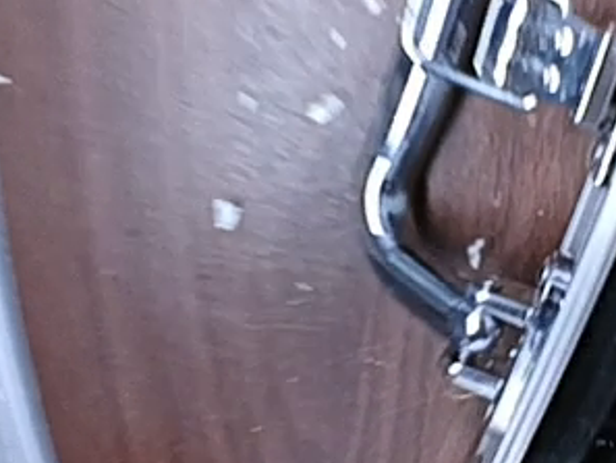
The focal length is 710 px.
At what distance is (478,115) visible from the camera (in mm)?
128

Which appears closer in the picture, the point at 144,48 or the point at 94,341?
the point at 144,48

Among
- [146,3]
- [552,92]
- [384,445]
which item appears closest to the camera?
[552,92]

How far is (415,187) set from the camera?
13.8 cm

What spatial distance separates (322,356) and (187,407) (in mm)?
44

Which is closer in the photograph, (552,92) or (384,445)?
(552,92)

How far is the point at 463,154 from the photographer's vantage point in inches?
5.20

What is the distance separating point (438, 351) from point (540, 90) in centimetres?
6.1

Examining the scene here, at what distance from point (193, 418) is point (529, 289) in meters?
0.095

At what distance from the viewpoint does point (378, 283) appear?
5.82 inches

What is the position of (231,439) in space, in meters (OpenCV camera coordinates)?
(-0.021, 0.054, 0.179)

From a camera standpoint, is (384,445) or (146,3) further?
(384,445)

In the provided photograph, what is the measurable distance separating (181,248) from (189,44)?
0.152 ft

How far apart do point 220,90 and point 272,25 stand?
0.058 feet

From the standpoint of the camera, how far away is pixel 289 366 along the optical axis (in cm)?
16.4

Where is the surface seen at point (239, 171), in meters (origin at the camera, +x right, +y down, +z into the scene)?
(-0.015, -0.013, 0.149)

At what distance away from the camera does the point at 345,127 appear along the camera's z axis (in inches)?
5.42

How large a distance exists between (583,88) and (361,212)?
2.01 inches

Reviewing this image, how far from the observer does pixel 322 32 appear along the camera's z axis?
0.132 metres

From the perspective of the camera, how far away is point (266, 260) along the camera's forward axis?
155 millimetres

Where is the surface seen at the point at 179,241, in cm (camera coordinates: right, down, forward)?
(-3.0, 0.2, 16.0)

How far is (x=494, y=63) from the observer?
0.121 m

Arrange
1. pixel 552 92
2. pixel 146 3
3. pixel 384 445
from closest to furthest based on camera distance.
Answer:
1. pixel 552 92
2. pixel 146 3
3. pixel 384 445
